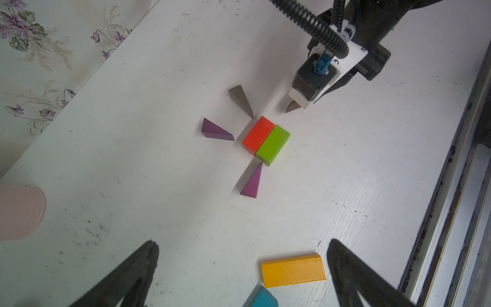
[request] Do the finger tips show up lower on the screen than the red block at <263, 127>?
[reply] yes
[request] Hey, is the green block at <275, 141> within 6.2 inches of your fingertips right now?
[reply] no
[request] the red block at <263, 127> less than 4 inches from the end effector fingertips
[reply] no
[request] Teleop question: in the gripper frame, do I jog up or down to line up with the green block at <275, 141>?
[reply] down
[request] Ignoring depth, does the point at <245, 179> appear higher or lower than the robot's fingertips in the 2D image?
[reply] higher
